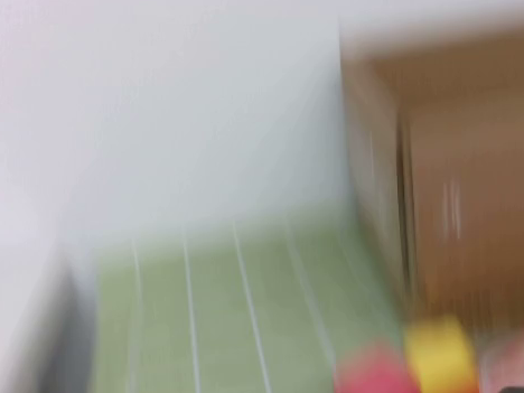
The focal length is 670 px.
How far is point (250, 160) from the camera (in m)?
0.64
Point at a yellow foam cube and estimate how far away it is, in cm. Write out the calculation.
Location: (437, 346)
Endpoints: (415, 375), (474, 355)
Size in the image = sqrt((474 - 415)**2 + (375 - 355)**2) = 62 px
True size ~ 3.9 cm
Depth = focal length * true size / size in the image = 670 * 3.9 / 62 = 42.1 cm
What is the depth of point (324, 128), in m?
0.63
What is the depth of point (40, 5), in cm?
55.9
